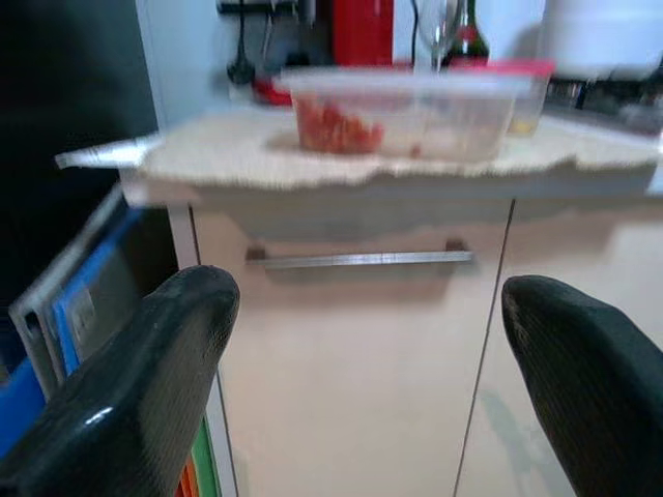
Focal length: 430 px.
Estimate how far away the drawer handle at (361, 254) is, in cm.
39.9
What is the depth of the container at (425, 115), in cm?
32.1
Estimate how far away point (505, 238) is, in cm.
40.9
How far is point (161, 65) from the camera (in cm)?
82.7
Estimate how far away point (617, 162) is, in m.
0.340
